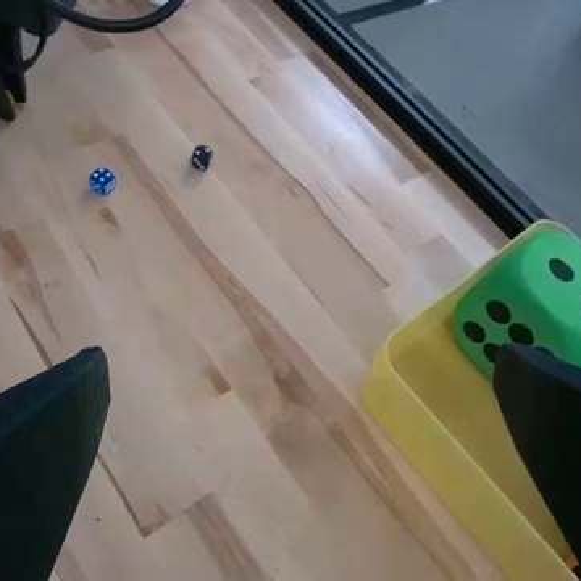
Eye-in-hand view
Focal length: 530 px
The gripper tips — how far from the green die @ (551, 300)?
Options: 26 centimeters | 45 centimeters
26 centimeters
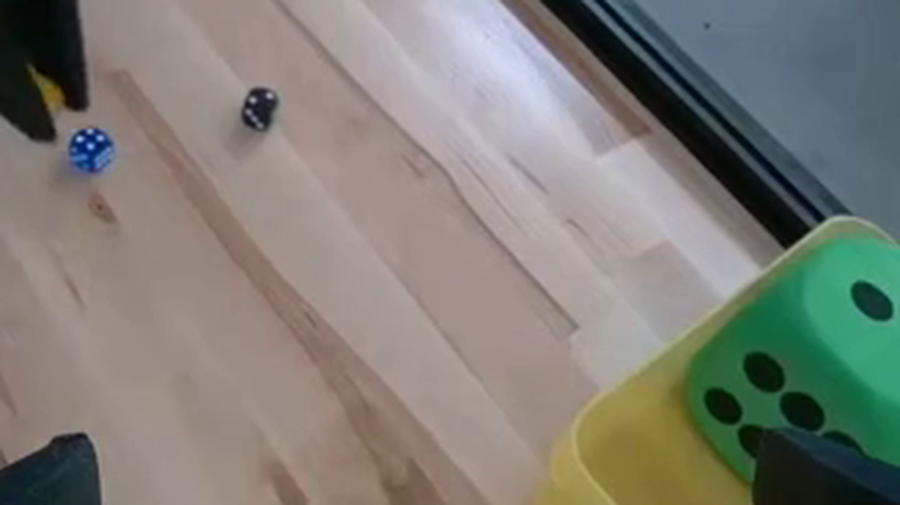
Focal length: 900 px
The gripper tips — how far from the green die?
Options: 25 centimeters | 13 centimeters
25 centimeters
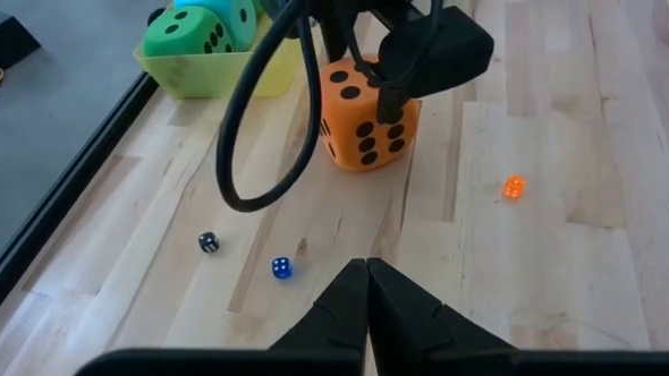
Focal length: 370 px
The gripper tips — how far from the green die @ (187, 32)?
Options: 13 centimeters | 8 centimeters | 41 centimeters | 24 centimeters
41 centimeters
